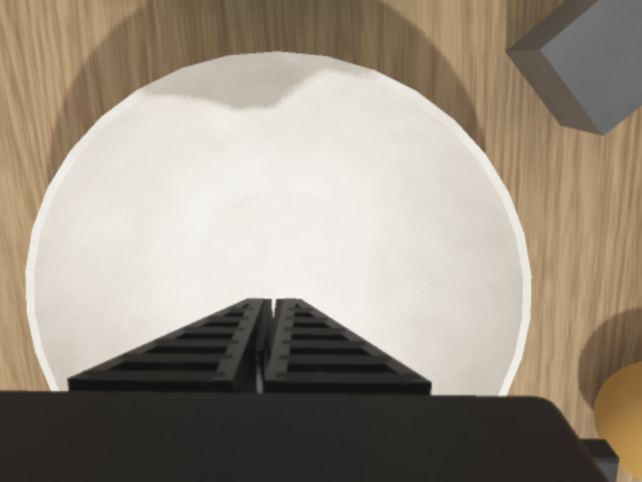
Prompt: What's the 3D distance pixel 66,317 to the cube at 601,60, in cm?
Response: Close to 22.3 cm.

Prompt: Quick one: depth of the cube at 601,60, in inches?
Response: The camera is 8.7 in from the cube at 601,60.

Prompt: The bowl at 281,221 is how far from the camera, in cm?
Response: Looks like 27.1 cm.

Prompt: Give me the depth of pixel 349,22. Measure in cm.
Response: About 25.3 cm from the camera.

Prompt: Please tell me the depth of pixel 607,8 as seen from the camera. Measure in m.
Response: It's roughly 0.216 m from the lens.

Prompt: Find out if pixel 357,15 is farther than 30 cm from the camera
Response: no

